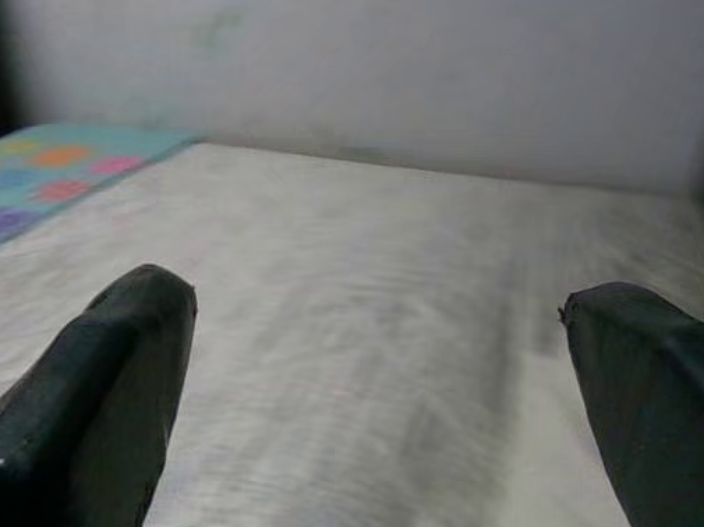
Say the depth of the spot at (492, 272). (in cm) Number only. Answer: 93.7
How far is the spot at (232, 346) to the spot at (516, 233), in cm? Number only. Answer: 57.5
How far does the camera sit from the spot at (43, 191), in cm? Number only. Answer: 124.1
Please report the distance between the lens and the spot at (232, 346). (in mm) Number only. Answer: 766
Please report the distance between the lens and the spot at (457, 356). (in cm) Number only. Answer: 75.9
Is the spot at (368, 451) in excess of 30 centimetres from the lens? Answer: Yes.
